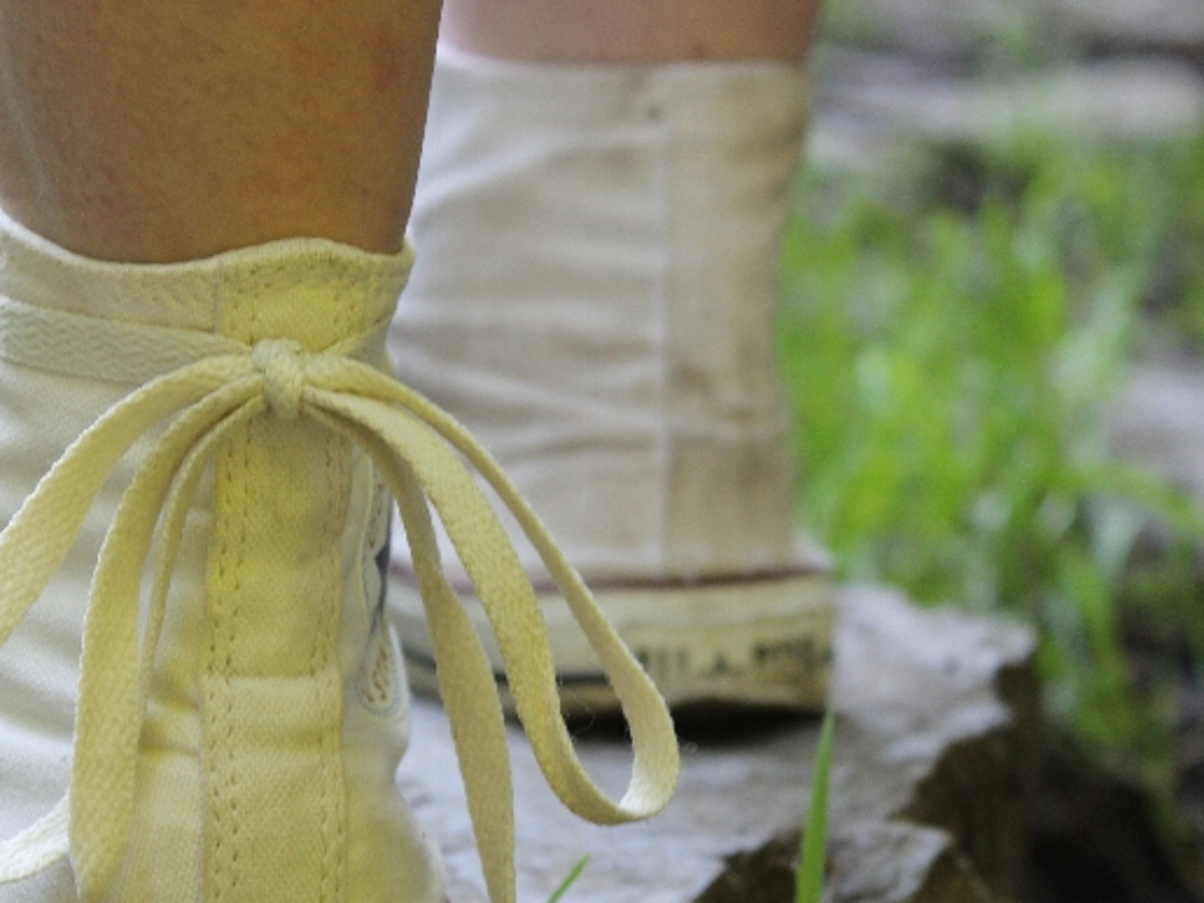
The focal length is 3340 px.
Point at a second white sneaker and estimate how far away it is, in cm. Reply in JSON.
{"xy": [626, 353], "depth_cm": 79.4}
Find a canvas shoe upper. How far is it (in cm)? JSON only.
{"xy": [141, 708], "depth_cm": 56.9}
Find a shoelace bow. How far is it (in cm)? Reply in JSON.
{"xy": [141, 607], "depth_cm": 57.7}
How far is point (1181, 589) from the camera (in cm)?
114.9
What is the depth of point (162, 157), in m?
0.553
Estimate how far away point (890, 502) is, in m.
1.157
